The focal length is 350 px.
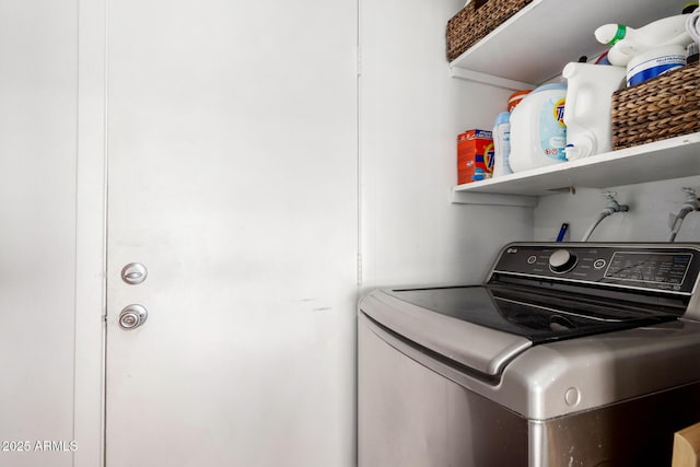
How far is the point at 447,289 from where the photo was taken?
1.19m

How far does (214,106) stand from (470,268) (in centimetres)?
109

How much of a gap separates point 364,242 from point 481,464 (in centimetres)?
76

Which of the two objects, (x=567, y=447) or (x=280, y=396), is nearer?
(x=567, y=447)

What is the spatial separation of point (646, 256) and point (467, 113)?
80 cm

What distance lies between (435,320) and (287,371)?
2.05 feet

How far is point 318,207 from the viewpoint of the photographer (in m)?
1.18

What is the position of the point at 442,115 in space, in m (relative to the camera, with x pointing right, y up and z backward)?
(0.36, 0.46, -1.36)

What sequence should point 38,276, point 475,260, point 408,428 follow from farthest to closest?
1. point 475,260
2. point 38,276
3. point 408,428

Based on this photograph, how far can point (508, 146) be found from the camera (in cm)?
122

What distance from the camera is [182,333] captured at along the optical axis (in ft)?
3.37

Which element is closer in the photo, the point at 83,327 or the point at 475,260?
the point at 83,327

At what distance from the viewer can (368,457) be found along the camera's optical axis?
1.04 metres

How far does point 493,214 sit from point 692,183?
0.59m

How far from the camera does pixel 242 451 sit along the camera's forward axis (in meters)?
1.07

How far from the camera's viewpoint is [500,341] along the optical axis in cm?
56

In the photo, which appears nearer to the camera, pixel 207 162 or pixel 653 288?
pixel 653 288

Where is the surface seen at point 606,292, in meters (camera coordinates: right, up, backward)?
(0.67, -0.16, -0.91)

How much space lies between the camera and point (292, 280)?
114 centimetres

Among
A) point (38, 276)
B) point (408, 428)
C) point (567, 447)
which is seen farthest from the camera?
point (38, 276)

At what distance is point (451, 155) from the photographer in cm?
137

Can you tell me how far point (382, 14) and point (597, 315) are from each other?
1184 mm

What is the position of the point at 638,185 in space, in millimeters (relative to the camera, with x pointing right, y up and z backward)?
(971, 162, -1171)
